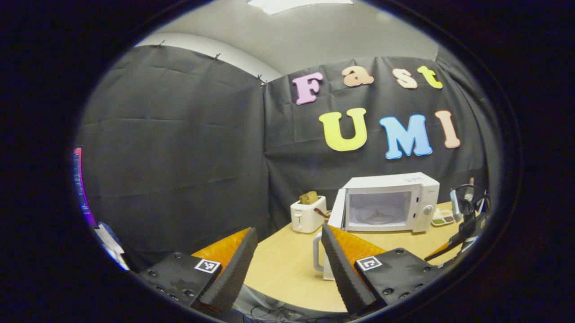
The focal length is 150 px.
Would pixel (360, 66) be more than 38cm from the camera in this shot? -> yep
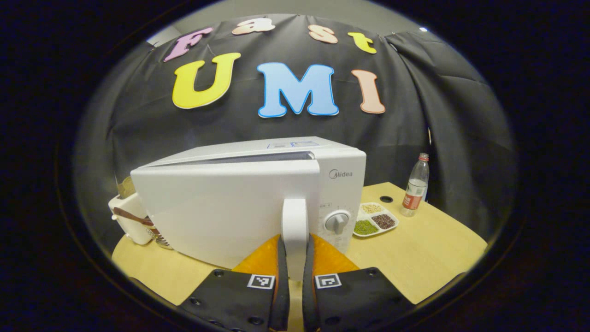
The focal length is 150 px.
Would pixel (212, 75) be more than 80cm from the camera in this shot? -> nope
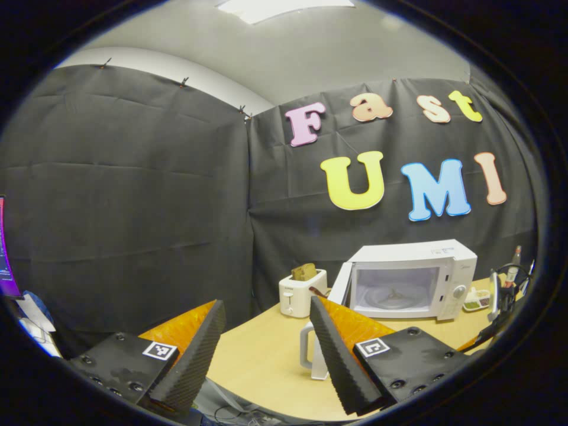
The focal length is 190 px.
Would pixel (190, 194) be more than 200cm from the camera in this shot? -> nope
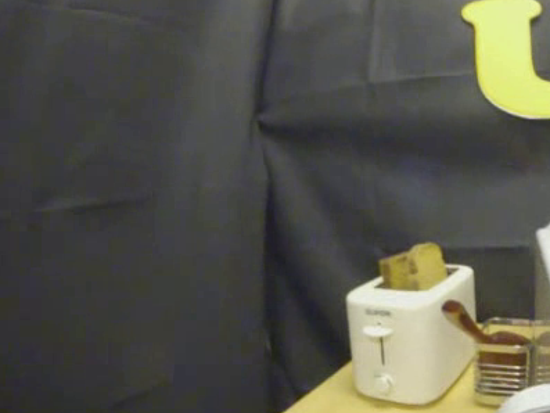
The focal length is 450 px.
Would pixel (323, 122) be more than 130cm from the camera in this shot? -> nope
